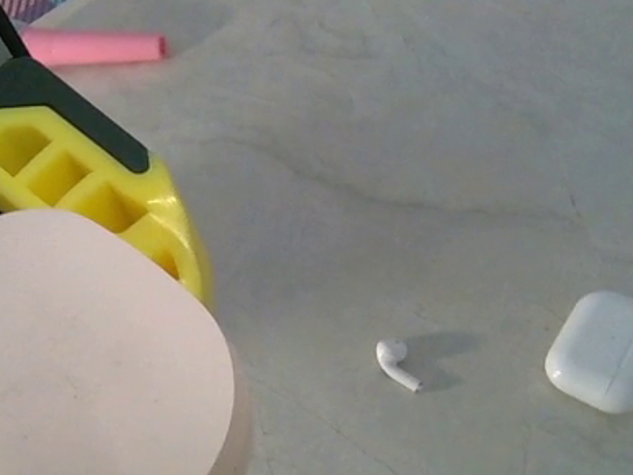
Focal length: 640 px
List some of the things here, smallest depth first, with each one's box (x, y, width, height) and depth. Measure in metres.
- white wireless earbud: [375, 340, 48, 52]; 0.340 m
- pink plastic tube: [23, 28, 145, 39]; 0.558 m

